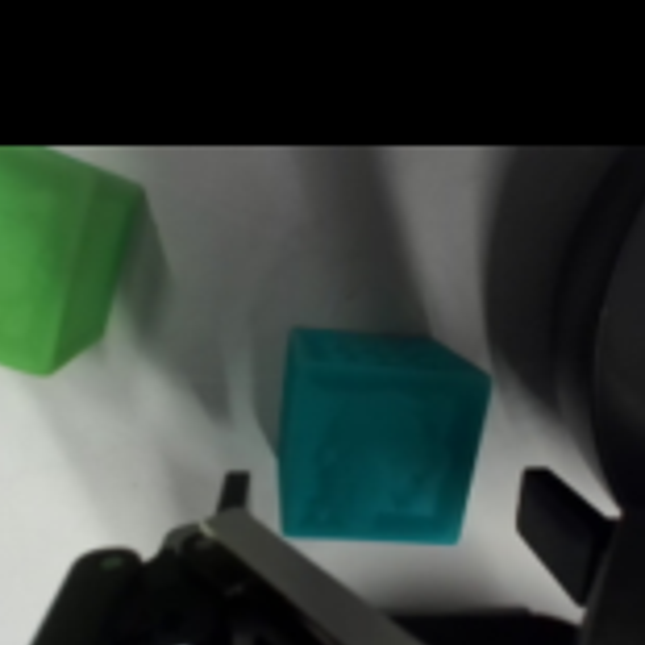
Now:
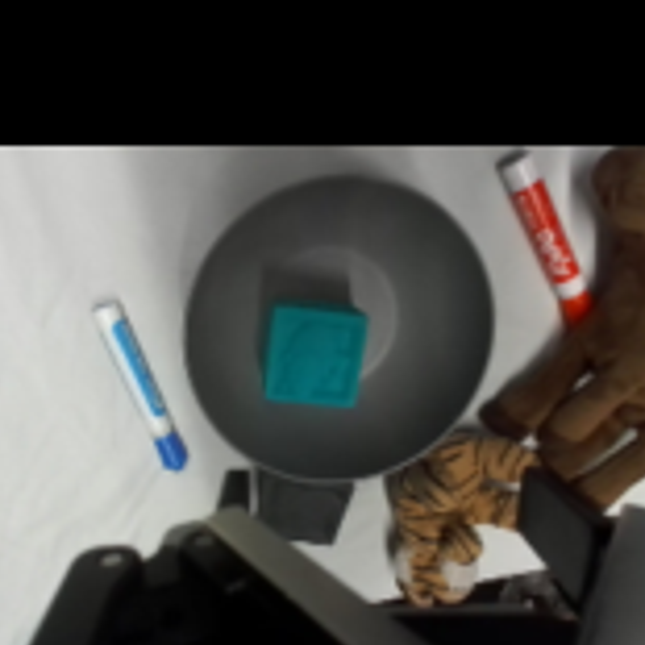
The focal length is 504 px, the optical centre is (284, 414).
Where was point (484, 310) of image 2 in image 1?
out of view
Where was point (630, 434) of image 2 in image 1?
out of view
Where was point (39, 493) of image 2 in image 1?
out of view
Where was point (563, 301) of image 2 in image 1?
out of view
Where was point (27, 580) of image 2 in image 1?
out of view
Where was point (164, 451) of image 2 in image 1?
out of view
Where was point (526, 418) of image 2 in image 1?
out of view
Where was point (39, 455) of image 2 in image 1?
out of view
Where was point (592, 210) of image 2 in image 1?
out of view
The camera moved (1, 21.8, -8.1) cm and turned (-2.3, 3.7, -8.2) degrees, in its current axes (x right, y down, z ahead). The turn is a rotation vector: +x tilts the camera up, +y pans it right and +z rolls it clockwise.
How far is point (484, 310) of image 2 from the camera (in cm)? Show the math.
Same point in image 1: out of view, so can't triangulate
Depth ≈ 28.5 cm
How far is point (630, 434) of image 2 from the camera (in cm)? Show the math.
Same point in image 1: out of view, so can't triangulate
Depth ≈ 35.7 cm
